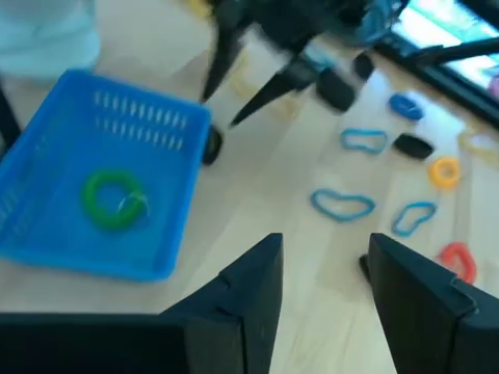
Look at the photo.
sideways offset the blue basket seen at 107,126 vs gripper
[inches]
6.9 inches to the left
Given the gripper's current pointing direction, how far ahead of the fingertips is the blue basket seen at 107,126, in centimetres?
19.9 centimetres
